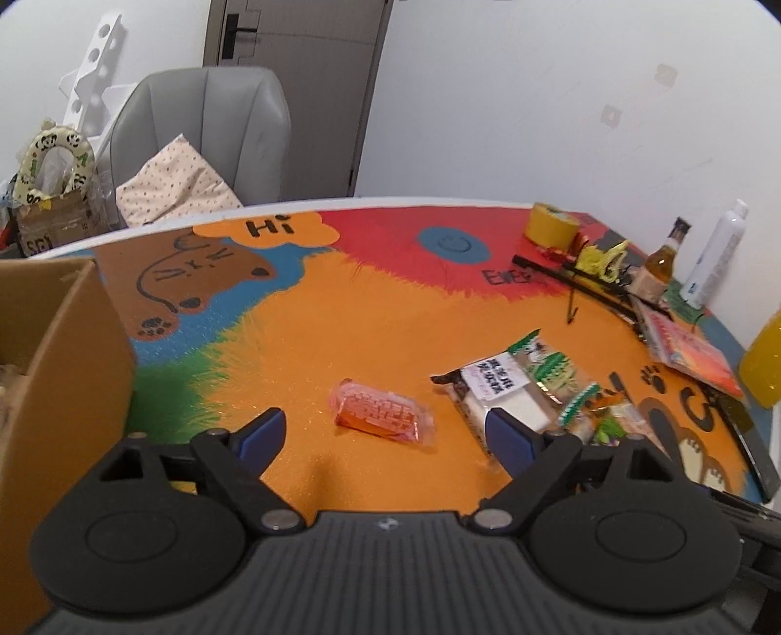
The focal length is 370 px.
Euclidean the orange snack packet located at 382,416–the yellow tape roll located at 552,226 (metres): 0.413
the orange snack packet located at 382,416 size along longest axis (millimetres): 68
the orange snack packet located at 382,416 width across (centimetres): 2.9
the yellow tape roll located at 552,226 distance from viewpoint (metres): 0.480
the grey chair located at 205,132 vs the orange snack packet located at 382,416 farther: grey chair
